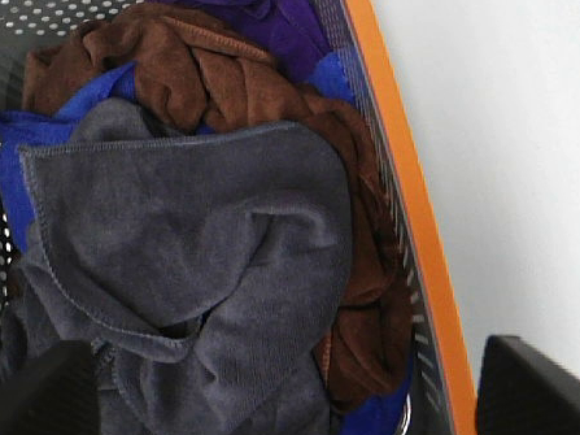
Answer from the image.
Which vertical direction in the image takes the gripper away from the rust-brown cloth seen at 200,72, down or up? down
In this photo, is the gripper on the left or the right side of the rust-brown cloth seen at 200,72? right
